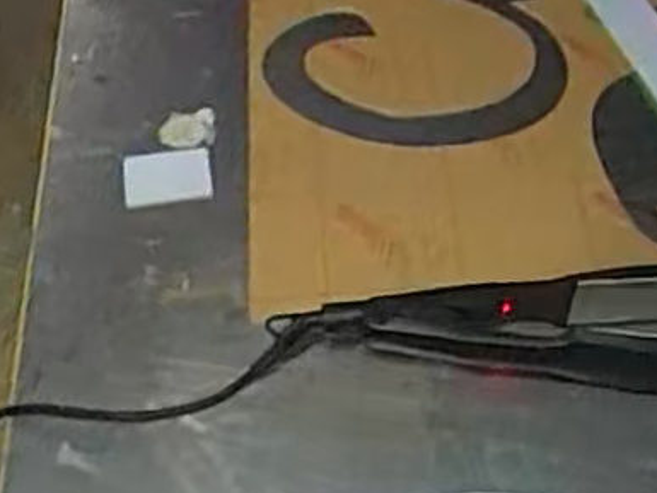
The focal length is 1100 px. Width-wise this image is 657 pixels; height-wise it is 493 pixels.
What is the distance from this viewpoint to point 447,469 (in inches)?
28.64

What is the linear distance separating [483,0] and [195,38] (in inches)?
11.23

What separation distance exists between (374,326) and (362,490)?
0.364ft

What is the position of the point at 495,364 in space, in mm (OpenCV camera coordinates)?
(115, 81, 751)

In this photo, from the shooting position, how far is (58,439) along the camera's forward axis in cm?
74.4

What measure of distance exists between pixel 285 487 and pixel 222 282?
0.594 ft

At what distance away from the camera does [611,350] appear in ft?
2.436

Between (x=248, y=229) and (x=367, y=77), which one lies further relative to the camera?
(x=367, y=77)

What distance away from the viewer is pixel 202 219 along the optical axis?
0.845 m

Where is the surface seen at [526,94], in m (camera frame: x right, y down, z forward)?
(0.174, -0.134, 0.952)

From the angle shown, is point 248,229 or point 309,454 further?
point 248,229

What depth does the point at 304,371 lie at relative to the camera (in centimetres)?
76.3

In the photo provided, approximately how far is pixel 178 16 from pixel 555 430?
0.522m

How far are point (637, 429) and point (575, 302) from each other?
94mm

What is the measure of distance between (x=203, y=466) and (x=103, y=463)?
0.214 feet

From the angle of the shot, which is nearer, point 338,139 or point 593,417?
point 593,417

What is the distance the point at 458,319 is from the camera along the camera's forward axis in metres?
0.754

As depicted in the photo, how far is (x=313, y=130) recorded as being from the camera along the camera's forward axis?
0.931 meters

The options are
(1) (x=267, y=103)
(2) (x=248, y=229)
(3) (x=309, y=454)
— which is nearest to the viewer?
(3) (x=309, y=454)

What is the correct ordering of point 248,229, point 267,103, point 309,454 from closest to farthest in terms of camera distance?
point 309,454 → point 248,229 → point 267,103

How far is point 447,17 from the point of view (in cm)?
101.2

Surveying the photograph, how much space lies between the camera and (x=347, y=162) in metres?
0.913

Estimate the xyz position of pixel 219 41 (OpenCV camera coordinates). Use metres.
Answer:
(-0.097, -0.184, 0.994)
